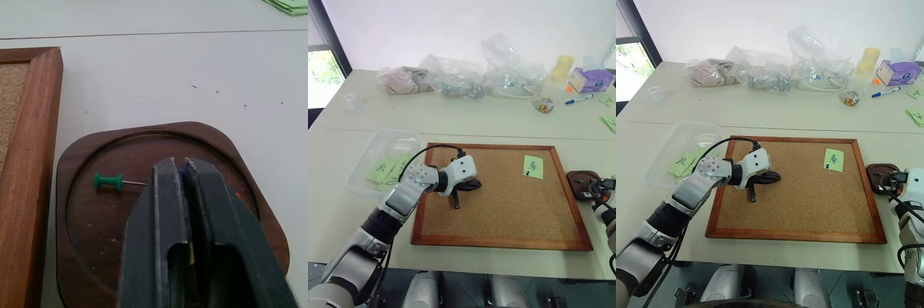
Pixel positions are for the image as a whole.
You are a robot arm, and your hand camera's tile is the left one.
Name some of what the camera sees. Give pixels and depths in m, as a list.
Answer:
- dark brown tray (78, 169): 0.121 m
- green pushpin (109, 181): 0.118 m

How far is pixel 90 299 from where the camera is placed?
8.8 cm

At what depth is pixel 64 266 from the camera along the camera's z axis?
9.3 cm

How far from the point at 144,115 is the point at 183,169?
8.4cm

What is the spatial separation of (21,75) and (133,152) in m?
0.097

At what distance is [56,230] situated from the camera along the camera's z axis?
0.342 feet

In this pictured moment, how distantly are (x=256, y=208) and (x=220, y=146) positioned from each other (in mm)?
38

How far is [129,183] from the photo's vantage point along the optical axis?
0.120 m

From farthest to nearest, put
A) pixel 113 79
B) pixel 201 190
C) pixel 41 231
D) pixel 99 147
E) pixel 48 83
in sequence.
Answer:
pixel 113 79
pixel 48 83
pixel 99 147
pixel 41 231
pixel 201 190

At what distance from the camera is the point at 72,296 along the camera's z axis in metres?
0.088

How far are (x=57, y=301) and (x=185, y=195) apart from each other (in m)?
0.063

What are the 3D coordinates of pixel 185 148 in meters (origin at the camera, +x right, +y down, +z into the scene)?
(0.017, -0.003, 0.138)

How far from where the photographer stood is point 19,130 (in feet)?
0.429

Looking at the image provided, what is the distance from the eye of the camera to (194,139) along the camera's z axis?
142mm

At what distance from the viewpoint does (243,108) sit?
18.1 centimetres

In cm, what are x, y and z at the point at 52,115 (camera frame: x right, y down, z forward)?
(-5.7, -2.1, 14.3)

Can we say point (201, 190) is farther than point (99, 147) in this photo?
No

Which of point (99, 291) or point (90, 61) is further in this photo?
point (90, 61)
